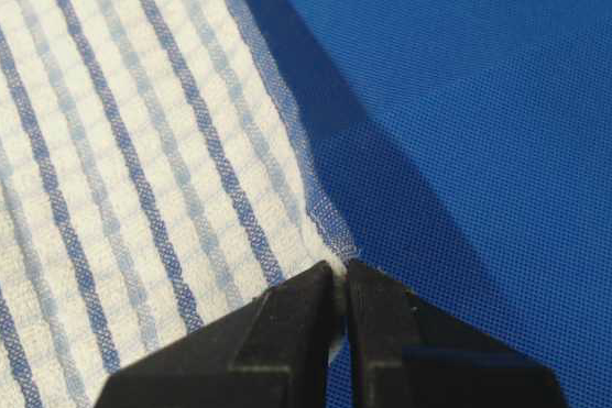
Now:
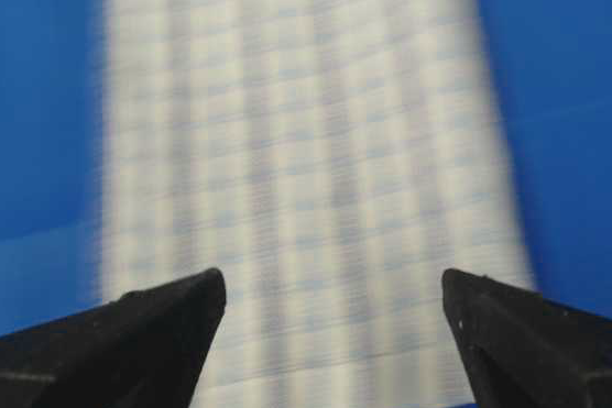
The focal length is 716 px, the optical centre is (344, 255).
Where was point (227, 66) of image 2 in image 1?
out of view
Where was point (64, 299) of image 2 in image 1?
out of view
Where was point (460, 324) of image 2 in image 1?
on the gripper
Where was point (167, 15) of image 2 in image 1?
out of view
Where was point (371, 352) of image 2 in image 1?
out of view
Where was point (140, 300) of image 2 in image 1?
on the gripper
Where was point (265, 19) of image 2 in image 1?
out of view
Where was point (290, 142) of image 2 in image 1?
out of view
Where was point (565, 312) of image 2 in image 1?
on the gripper
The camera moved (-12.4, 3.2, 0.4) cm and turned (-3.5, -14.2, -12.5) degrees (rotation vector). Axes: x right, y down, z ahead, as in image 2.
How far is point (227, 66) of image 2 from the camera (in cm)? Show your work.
Match in image 1: out of view, so can't triangulate
Estimated depth ~ 26.2 cm
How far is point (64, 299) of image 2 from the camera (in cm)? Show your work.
Match in image 1: out of view, so can't triangulate
Estimated depth ~ 23.6 cm
